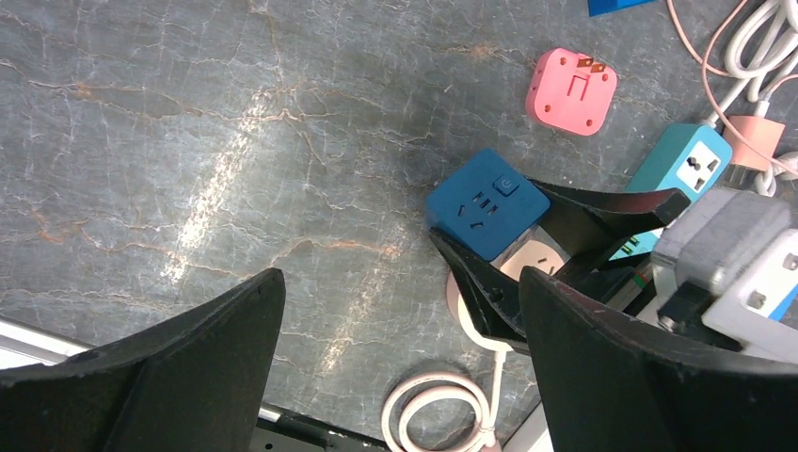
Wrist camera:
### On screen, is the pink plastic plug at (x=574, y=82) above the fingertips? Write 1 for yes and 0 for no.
1.

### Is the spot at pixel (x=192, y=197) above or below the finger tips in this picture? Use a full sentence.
The spot at pixel (x=192, y=197) appears above the finger tips in the picture.

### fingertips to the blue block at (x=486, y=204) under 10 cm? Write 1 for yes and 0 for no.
0

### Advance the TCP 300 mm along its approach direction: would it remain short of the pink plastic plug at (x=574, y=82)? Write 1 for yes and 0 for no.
0

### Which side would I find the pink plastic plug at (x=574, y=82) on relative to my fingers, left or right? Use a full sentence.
The side of the gripper that the pink plastic plug at (x=574, y=82) is on is the right.

